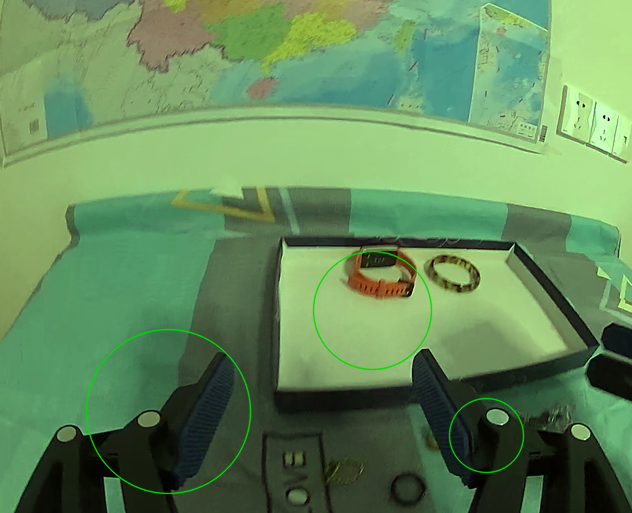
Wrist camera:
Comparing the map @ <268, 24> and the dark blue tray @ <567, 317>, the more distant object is the map.
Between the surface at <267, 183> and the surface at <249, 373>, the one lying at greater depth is the surface at <267, 183>.
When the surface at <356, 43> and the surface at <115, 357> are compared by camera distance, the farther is the surface at <356, 43>.
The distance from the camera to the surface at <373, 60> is 0.321 m.
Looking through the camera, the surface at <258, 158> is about 0.385 m away.
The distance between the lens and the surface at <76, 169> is 0.360 m.
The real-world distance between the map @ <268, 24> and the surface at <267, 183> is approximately 0.210 m.
